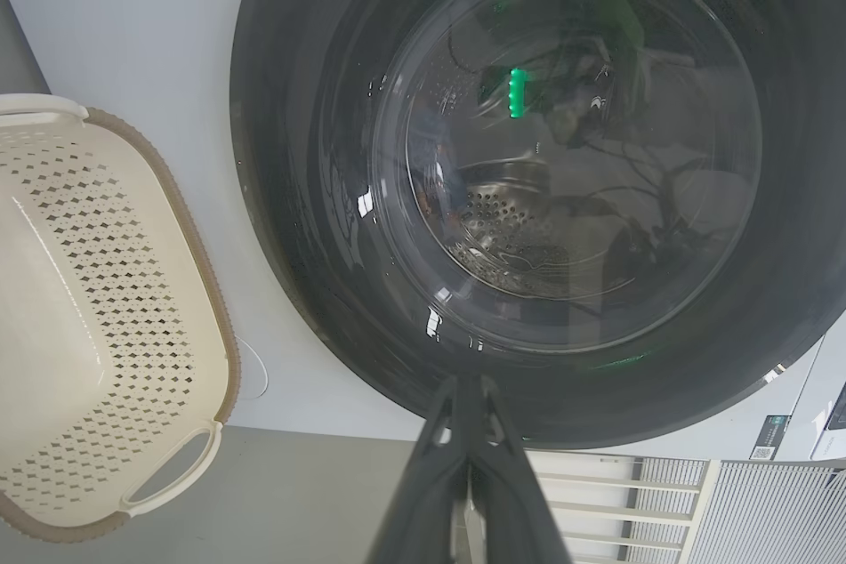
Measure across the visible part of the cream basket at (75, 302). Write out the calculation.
Physical size ~ 30.3 cm
Opposite edges: (75, 103), (75, 540)
Size in pixels = 540 - 103 = 437 px
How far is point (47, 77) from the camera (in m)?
0.360
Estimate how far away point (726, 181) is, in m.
0.316
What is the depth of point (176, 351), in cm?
44.0
